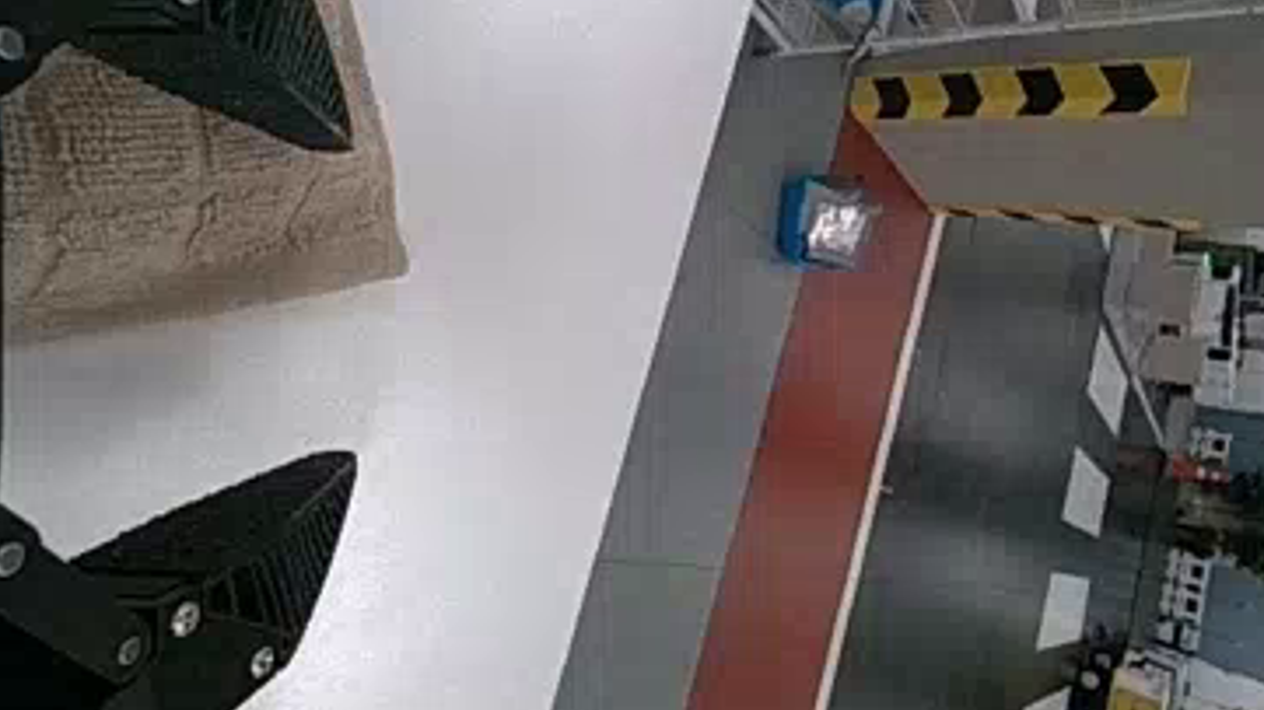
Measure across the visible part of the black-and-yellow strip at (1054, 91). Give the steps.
Actual size ~ 79.0 cm
Edge pixels: (852, 96), (1184, 88)
Size in the image = sqrt((1184 - 852)**2 + (96 - 88)**2) = 332 px
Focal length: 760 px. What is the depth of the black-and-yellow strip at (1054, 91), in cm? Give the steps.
Distance = focal length * actual size / size in the image = 760 * 79.0 / 332 = 180.8 cm
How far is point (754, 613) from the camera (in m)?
2.161
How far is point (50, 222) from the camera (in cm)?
15.0
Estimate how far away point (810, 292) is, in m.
2.168
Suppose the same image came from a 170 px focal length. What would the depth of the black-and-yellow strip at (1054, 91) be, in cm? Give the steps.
Distance = focal length * actual size / size in the image = 170 * 79.0 / 332 = 40.5 cm
